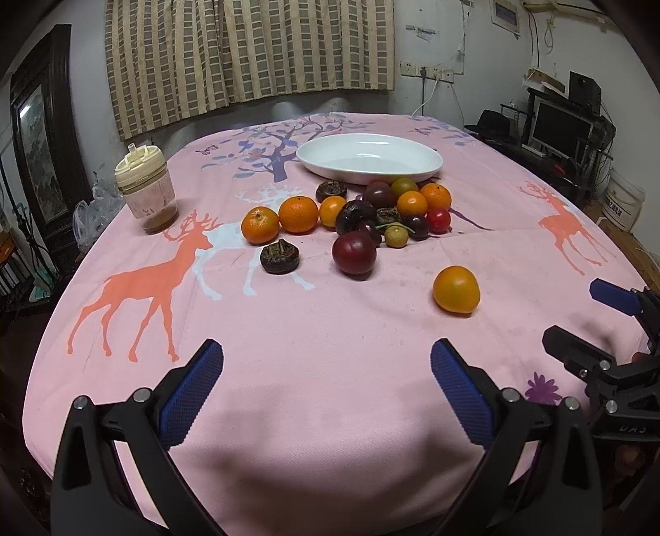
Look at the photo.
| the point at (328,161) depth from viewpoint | 17.1 in |
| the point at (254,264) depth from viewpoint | 9.8 in |
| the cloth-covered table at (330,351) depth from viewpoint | 6.9 in |
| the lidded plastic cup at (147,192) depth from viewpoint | 10.7 in |
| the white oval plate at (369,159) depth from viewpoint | 17.4 in |
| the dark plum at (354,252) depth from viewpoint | 8.4 in |
